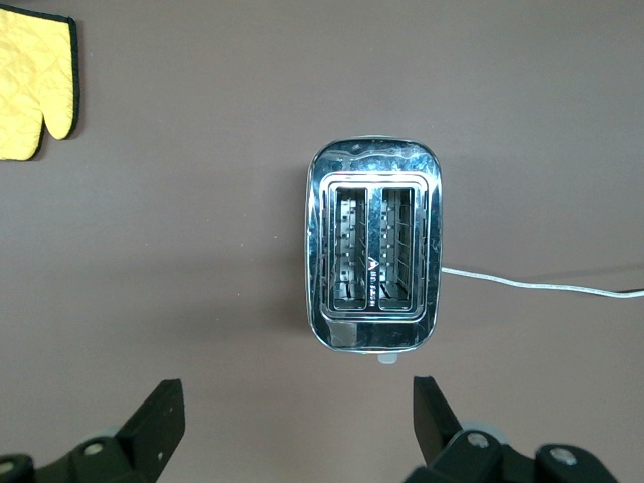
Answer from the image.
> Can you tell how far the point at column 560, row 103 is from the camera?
23.3 inches
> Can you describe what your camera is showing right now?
I see a shiny metal two-slot toaster with a pale cord on a plain grey-brown surface, part of a yellow mitt with dark edging at the top left, and my black gripper fingers along the bottom edge.
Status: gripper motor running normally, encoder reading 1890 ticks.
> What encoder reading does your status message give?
1890 ticks
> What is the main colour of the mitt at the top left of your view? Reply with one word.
Yellow
